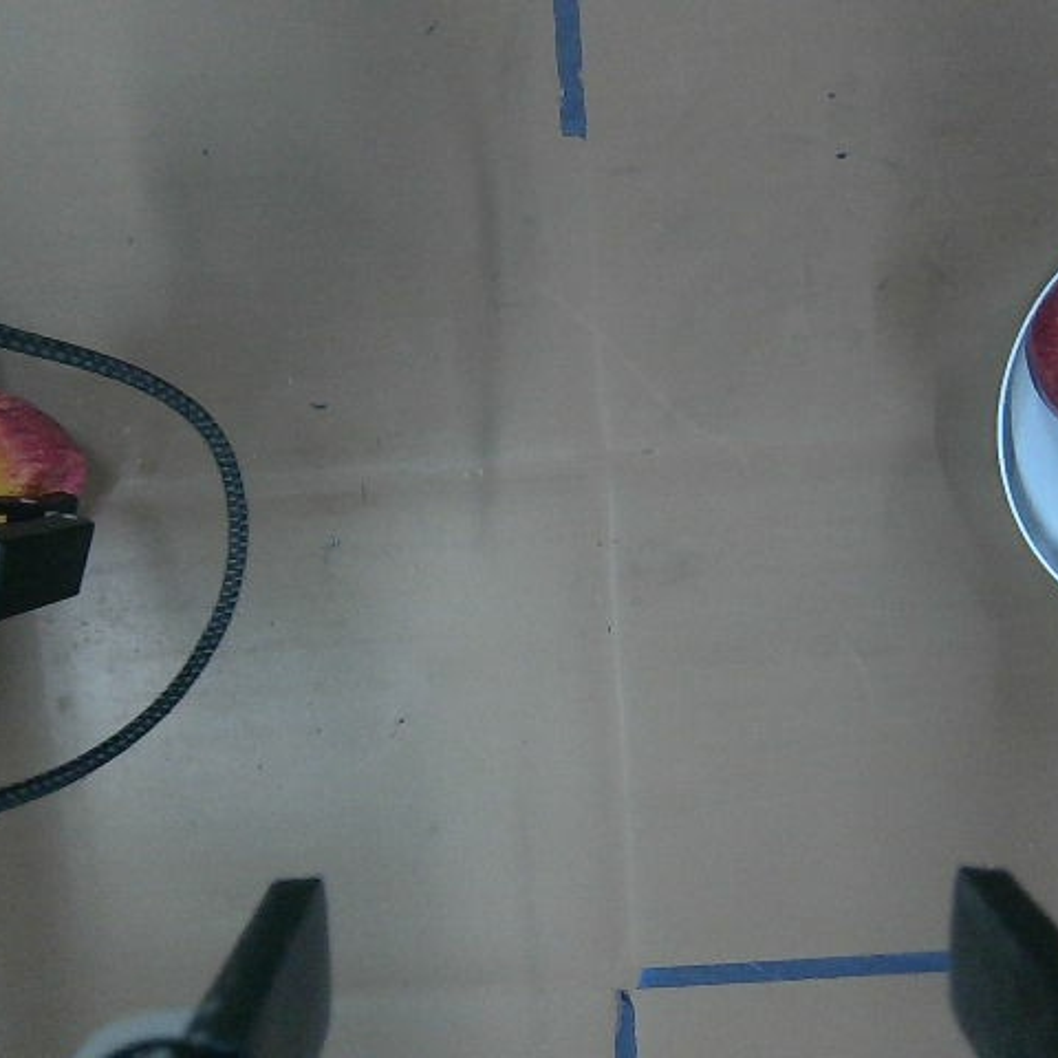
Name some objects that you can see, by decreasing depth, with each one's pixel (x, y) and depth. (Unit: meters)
blue tape: [895, 964], 0.465 m
blue tape: [569, 80], 0.414 m

